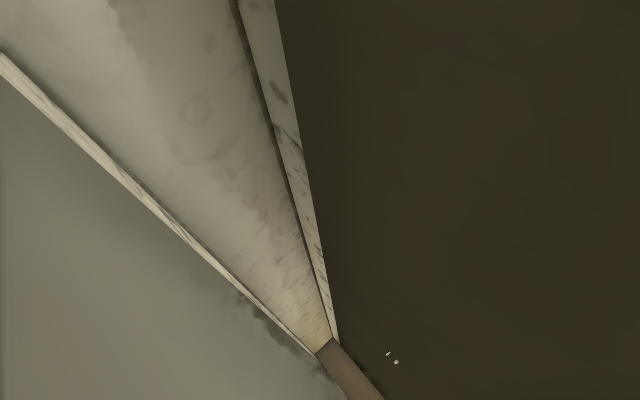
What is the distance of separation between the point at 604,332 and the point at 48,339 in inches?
7.22

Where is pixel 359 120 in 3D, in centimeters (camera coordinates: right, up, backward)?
(2.2, 4.4, -18.6)

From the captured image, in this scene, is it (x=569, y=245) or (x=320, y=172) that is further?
(x=320, y=172)

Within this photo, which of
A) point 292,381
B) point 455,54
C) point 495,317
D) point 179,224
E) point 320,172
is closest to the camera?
point 455,54

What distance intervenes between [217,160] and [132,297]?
8.95 inches

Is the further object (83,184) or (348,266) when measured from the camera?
(348,266)

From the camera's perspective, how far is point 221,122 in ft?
0.897

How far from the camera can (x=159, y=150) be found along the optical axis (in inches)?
9.88

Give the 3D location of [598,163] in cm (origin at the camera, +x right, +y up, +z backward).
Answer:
(8.0, 1.1, -9.7)

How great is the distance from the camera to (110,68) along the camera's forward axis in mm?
192

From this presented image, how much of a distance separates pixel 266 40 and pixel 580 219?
0.191 metres

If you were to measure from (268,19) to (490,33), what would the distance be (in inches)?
5.40

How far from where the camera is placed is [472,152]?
0.134 m

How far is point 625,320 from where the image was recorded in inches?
4.97

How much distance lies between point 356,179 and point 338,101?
6.5 centimetres

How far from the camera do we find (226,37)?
0.228 metres

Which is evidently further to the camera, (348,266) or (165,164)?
(348,266)

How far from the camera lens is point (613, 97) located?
84 millimetres

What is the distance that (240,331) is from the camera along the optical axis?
0.193 m

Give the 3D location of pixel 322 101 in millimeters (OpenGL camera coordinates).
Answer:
(2, 60, -206)

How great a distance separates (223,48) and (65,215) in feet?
0.602

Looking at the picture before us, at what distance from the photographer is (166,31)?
0.199m

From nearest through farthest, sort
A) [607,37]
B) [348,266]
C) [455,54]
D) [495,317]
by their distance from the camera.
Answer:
[607,37]
[455,54]
[495,317]
[348,266]
